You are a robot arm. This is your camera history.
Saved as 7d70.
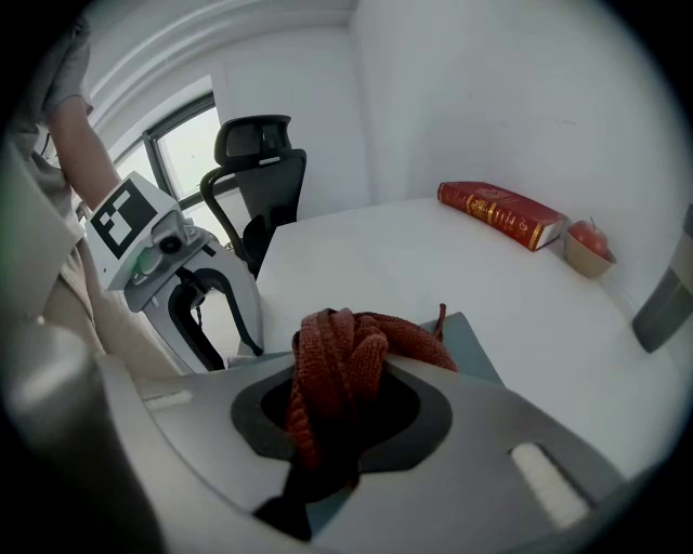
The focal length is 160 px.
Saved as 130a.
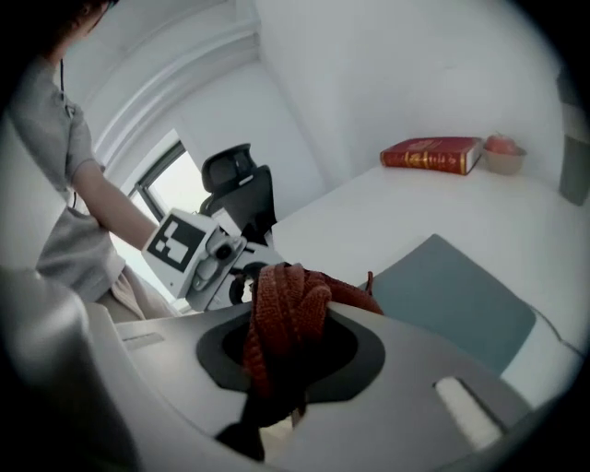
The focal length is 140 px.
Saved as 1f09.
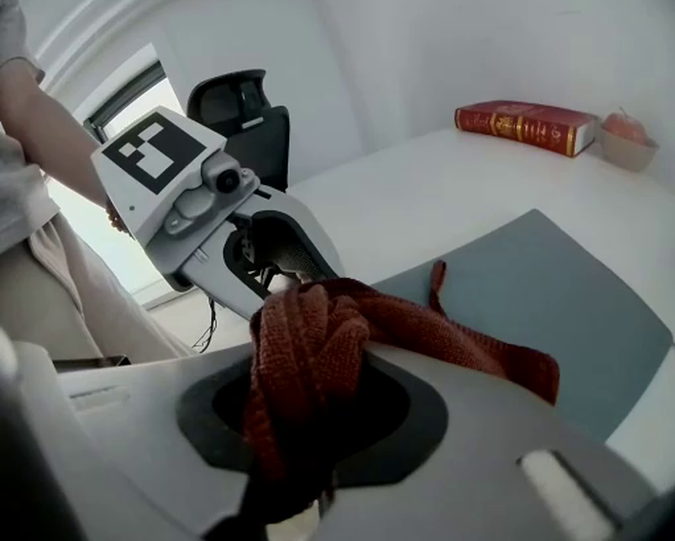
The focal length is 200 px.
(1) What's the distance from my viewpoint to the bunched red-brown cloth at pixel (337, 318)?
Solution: 3.7 inches
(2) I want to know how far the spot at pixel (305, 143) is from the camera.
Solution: 45.6 inches
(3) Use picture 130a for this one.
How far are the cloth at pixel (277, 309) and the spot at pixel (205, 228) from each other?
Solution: 4.9 inches
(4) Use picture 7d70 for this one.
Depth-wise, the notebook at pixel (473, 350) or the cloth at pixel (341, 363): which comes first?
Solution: the cloth
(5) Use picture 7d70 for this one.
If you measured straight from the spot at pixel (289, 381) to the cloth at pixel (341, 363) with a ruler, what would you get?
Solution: 1.1 inches
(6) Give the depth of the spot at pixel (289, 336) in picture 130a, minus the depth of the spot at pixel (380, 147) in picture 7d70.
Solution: -32.9 inches
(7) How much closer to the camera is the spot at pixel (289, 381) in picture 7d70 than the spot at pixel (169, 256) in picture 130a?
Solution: 1.7 inches
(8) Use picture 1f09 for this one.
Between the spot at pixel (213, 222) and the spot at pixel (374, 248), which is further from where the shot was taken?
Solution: the spot at pixel (374, 248)
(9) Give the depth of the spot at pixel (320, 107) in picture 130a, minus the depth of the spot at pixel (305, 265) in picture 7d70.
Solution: 18.7 inches
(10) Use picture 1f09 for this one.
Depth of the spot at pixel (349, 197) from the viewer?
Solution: 11.2 inches
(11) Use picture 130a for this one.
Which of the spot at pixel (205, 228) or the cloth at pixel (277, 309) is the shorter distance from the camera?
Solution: the cloth at pixel (277, 309)
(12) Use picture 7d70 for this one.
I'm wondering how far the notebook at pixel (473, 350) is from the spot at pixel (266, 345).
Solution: 7.0 inches
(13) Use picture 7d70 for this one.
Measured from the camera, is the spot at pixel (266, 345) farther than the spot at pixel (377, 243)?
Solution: nope
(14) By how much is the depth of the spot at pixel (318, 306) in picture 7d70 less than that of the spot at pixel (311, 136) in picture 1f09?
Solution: 38.0 inches
